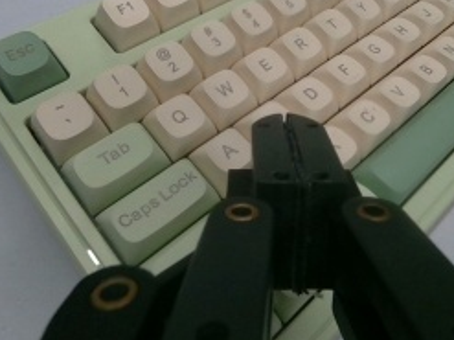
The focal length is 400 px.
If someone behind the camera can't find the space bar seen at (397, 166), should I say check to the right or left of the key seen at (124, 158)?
right
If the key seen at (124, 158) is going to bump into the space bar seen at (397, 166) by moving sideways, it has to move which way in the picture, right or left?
right
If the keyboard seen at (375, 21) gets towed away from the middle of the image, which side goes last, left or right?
left
